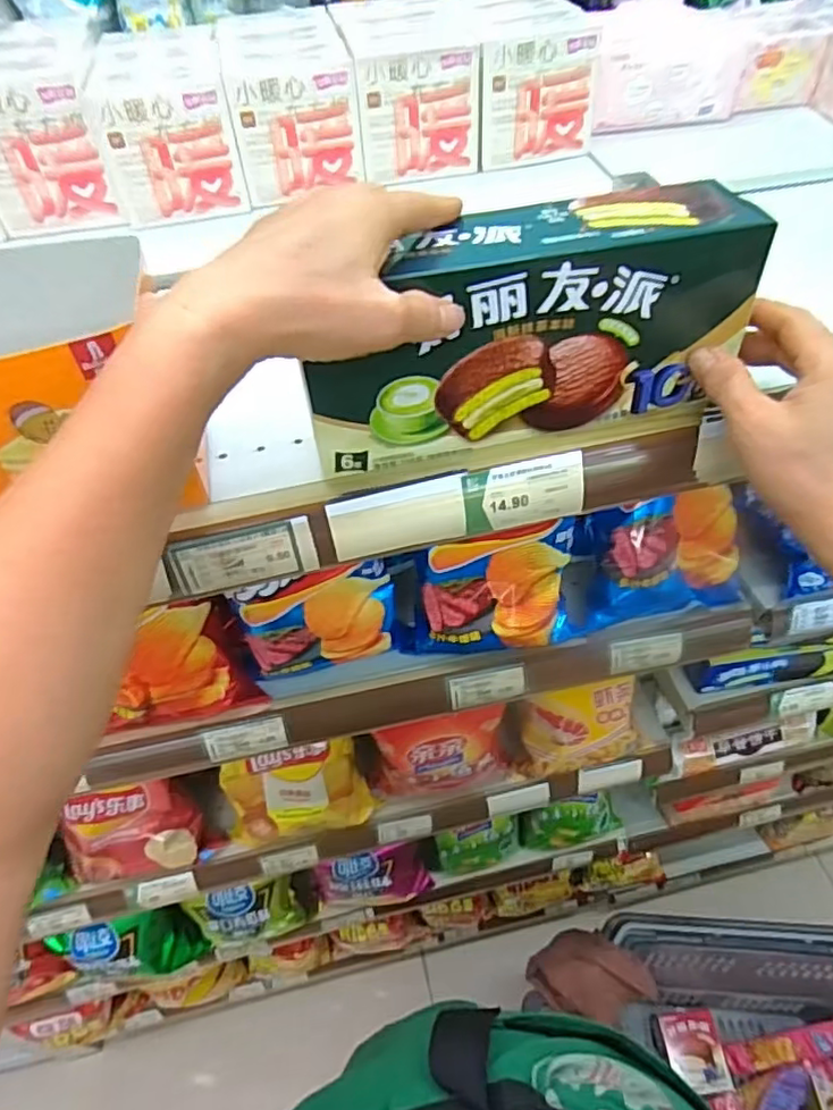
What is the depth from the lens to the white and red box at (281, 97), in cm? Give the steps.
Edge pixels: (270, 12), (310, 190)
Actual size parallel to the image plane ≈ 17.6 cm
Size in the image = √((310 − 270)² + (190 − 12)²) = 182 px
Focal length ≈ 670 px
Distance from the camera = focal length × actual size ÷ size in the image = 670 × 17.6 ÷ 182 = 64.8 cm
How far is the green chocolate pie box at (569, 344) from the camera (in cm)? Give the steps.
Edge pixels: (303, 366), (761, 276)
Actual size parallel to the image plane ≈ 24.4 cm
Size in the image = √((761 − 303)² + (366 − 276)²) = 467 px
Distance from the camera = focal length × actual size ÷ size in the image = 670 × 24.4 ÷ 467 = 35.0 cm
